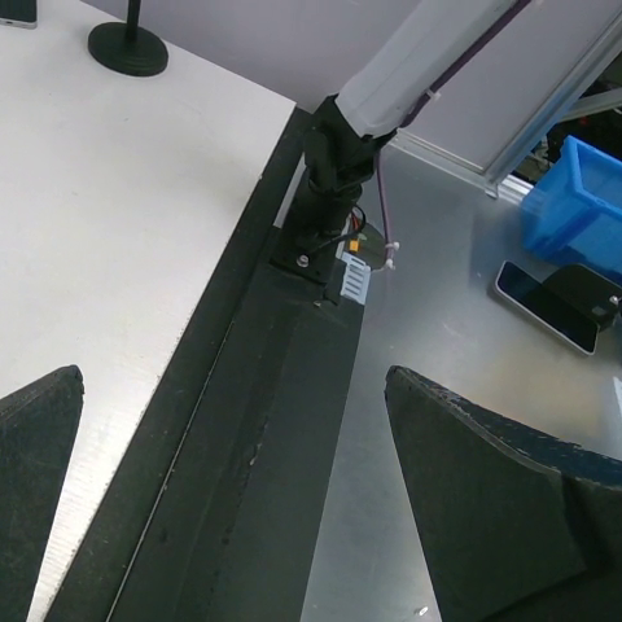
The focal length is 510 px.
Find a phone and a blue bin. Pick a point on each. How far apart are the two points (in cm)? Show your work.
Phone: pixel (516, 285), depth ≈ 66.4 cm
Blue bin: pixel (586, 214), depth ≈ 65.1 cm
Offset across the image ≈ 12.5 cm
Depth offset = 66.4 - 65.1 = 1.3 cm
Straight-line distance = √(offset across the image² + depth offset²) = √(12.5² + 1.3²) = 12.6 cm
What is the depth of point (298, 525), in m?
0.404
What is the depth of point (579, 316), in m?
0.669
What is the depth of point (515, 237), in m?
0.747
